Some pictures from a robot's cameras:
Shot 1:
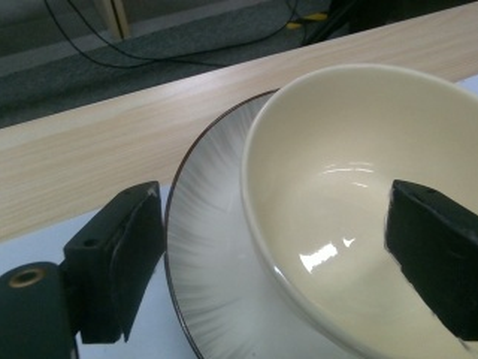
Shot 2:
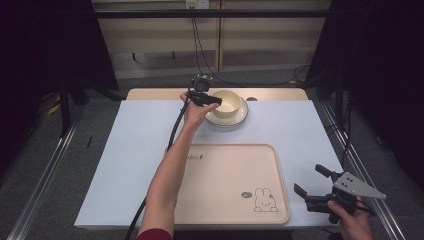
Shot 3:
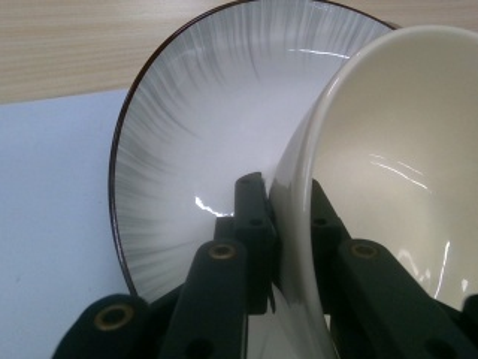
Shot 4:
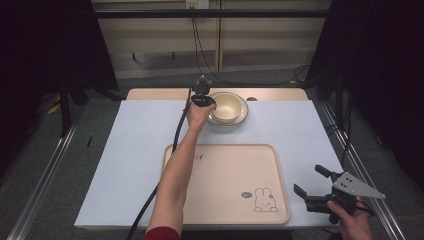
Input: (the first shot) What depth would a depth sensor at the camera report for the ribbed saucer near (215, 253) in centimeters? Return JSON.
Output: {"estimate_cm": 15.7}
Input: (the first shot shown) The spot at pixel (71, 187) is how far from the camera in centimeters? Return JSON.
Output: {"estimate_cm": 20.9}
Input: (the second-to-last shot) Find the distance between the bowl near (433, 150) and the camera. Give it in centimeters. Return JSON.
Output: {"estimate_cm": 12.5}
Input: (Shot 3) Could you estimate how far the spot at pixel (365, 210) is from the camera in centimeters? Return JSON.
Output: {"estimate_cm": 13.5}
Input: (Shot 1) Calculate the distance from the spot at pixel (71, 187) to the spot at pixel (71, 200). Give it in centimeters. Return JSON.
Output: {"estimate_cm": 1.0}
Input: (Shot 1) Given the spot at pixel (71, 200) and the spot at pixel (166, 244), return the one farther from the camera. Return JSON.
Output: {"estimate": "spot at pixel (71, 200)"}
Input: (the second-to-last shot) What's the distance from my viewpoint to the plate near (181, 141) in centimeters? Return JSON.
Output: {"estimate_cm": 13.2}
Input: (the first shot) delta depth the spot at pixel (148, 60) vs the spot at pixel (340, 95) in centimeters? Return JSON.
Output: {"estimate_cm": 115.9}
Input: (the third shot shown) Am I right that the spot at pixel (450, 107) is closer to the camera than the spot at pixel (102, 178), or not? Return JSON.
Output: {"estimate": true}
